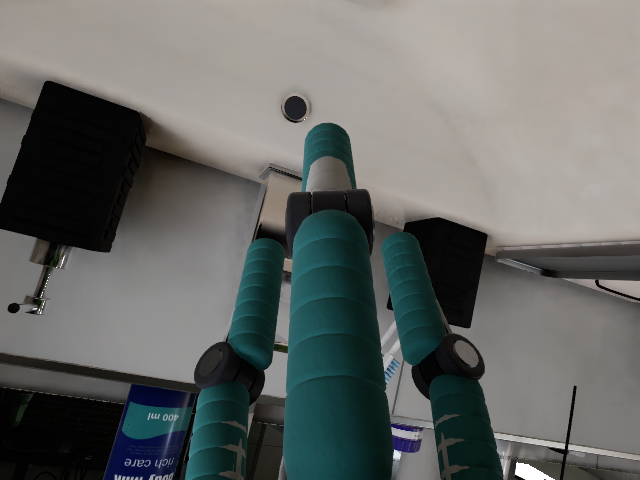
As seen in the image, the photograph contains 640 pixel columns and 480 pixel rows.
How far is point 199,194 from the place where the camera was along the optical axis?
1.458 ft

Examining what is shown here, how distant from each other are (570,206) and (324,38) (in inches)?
10.41

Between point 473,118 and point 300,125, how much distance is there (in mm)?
165

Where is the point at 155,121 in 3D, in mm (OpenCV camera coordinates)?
(-140, -101, 344)

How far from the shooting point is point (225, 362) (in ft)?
0.357

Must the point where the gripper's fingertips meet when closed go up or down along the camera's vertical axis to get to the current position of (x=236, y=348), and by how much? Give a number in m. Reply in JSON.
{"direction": "down", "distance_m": 0.031}

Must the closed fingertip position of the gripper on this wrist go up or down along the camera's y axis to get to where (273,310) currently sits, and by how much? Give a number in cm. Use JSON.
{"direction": "down", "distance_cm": 2.2}

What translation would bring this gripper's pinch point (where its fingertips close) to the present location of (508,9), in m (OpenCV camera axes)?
(0.121, -0.153, 0.137)

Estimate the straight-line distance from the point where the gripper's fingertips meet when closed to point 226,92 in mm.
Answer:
244

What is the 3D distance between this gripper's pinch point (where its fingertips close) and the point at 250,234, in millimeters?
269

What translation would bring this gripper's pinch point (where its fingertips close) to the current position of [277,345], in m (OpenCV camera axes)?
(-0.035, 0.077, 0.162)

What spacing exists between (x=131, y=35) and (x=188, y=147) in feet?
0.367

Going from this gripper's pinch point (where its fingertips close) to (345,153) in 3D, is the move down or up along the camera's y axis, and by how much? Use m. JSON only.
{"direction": "up", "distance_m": 0.022}

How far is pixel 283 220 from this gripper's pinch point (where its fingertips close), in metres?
0.255

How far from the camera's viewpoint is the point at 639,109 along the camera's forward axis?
282mm

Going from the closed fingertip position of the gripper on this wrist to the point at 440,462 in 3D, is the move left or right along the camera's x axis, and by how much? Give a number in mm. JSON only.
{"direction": "right", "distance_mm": 24}

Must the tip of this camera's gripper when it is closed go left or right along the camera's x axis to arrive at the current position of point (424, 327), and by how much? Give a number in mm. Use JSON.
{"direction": "right", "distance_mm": 25}

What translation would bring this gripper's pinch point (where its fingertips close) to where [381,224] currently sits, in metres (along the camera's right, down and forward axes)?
(0.075, -0.019, 0.384)

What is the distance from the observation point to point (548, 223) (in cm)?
39.6

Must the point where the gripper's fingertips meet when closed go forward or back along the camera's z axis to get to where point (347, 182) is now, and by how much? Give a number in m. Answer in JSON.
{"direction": "back", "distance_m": 0.042}
